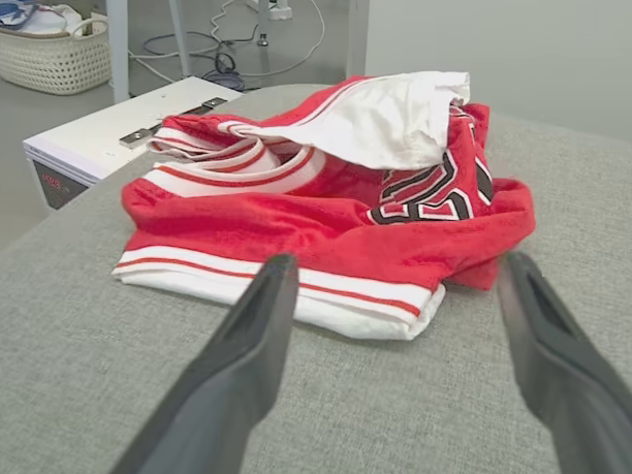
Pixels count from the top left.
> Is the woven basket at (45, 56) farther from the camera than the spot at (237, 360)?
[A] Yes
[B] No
A
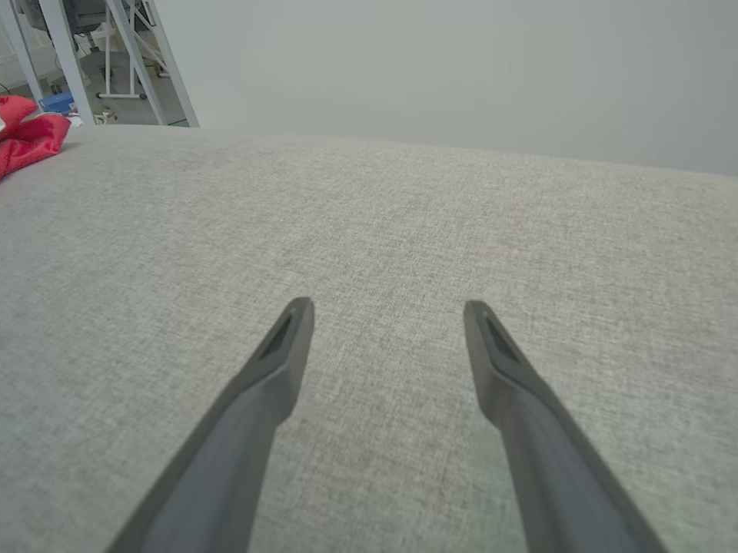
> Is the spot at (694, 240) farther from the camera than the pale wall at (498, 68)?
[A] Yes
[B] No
B
